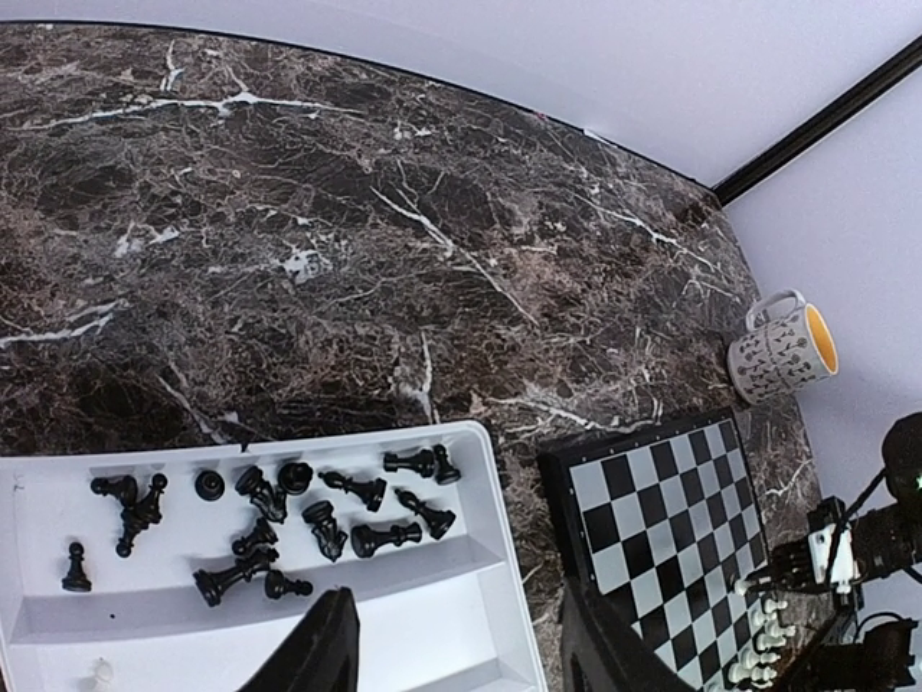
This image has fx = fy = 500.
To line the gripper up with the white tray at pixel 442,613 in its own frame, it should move 0.007 m left and 0.162 m down.
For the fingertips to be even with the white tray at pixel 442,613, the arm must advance 0.114 m.
